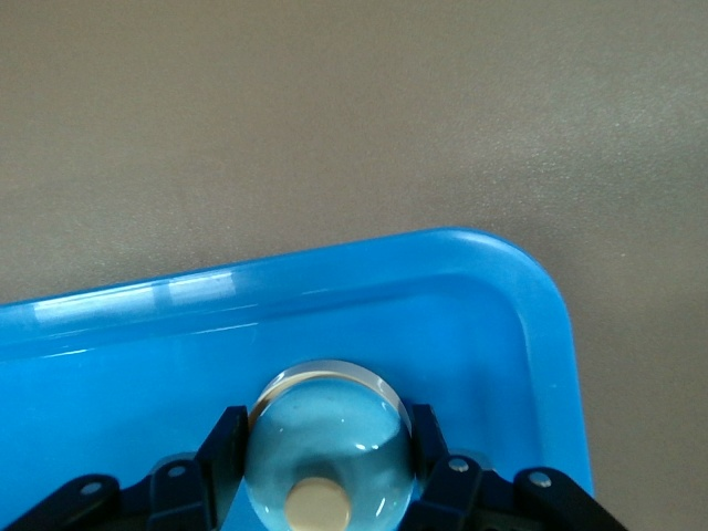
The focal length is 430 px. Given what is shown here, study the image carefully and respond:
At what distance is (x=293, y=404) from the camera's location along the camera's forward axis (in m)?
0.138

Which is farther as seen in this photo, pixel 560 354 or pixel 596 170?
pixel 596 170

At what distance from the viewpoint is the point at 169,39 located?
0.526ft

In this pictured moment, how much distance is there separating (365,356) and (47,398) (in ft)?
0.442

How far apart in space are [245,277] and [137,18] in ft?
0.370

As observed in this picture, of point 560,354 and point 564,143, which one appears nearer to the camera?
point 560,354

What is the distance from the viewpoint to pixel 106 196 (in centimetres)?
16.9

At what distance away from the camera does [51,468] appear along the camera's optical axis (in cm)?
17.9

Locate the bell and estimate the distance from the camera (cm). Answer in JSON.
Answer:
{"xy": [331, 438], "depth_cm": 13.1}

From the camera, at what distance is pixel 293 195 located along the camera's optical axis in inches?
6.35

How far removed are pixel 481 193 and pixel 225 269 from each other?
9.3cm

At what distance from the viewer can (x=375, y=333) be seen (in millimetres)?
160

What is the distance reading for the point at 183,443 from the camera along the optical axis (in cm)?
17.3

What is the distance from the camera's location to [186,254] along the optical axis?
0.550ft

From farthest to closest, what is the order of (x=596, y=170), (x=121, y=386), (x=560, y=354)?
(x=121, y=386), (x=596, y=170), (x=560, y=354)

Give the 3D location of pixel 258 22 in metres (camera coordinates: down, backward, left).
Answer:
(-0.090, -0.156, 0.036)

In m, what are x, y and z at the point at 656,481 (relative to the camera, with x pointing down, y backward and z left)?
(0.080, -0.158, -0.112)

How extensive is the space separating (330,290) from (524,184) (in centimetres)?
8.1
